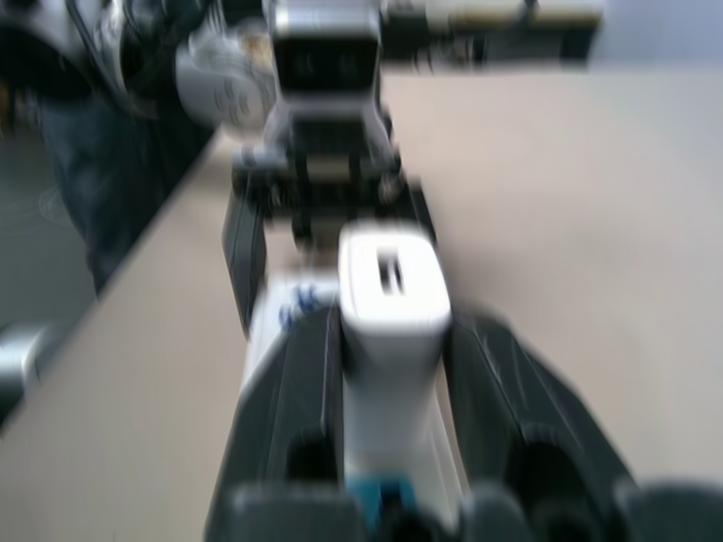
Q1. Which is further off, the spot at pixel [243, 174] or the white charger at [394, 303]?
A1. In this photo, of the spot at pixel [243, 174] and the white charger at [394, 303], the more distant one is the spot at pixel [243, 174].

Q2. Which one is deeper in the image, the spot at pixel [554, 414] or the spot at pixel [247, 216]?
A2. In terms of distance to the camera, between the spot at pixel [247, 216] and the spot at pixel [554, 414] the larger belongs to the spot at pixel [247, 216].

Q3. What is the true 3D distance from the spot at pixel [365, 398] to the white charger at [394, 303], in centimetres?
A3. The real-world distance between the spot at pixel [365, 398] and the white charger at [394, 303] is approximately 2.3 centimeters.

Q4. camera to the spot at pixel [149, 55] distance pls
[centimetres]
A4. Judging by eye, the spot at pixel [149, 55] is 27.5 centimeters from the camera.

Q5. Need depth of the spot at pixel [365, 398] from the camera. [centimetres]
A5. The image puts the spot at pixel [365, 398] at a depth of 9.7 centimeters.

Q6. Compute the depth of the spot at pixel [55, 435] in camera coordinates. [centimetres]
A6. Seen from the camera, the spot at pixel [55, 435] lies at a depth of 15.4 centimeters.

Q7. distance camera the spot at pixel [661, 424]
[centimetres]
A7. The depth of the spot at pixel [661, 424] is 15.0 centimeters.

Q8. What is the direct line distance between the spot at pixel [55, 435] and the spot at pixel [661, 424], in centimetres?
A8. In the real scene, the spot at pixel [55, 435] and the spot at pixel [661, 424] are separated by 20.9 centimeters, point to point.

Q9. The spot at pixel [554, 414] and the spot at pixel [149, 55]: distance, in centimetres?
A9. Measured in 3D, the distance from the spot at pixel [554, 414] to the spot at pixel [149, 55] is 30.5 centimeters.

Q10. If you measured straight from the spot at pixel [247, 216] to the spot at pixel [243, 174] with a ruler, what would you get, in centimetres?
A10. The distance from the spot at pixel [247, 216] to the spot at pixel [243, 174] is 2.0 centimeters.

